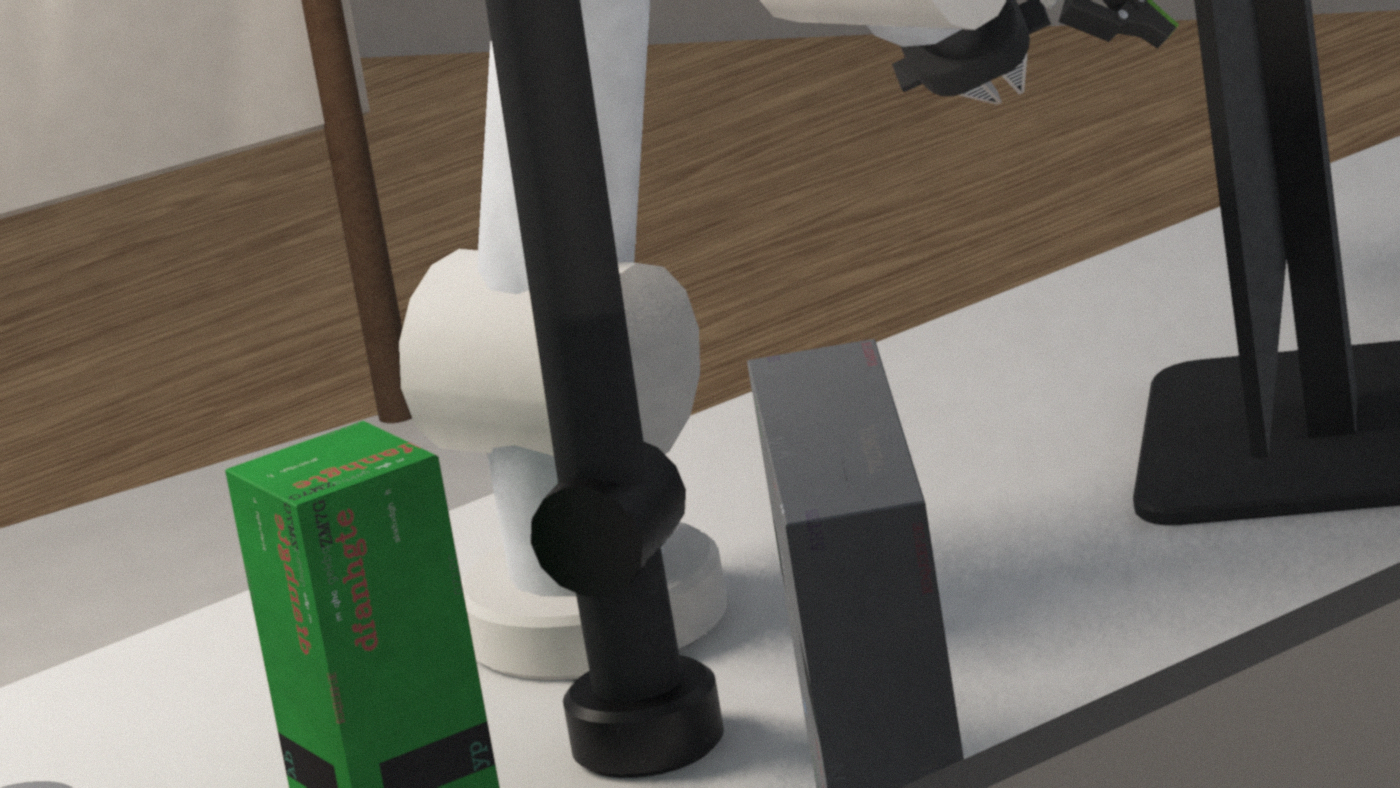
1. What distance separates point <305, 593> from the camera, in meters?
It's 2.27 m away.
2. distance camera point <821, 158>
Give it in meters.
I'd estimate 5.44 m.
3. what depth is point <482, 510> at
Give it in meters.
Roughly 2.76 m.
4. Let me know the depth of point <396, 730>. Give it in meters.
It's roughly 2.30 m from the lens.
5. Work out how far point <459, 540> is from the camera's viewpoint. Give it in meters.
That's 2.72 m.
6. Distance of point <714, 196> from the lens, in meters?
The depth is 5.37 m.
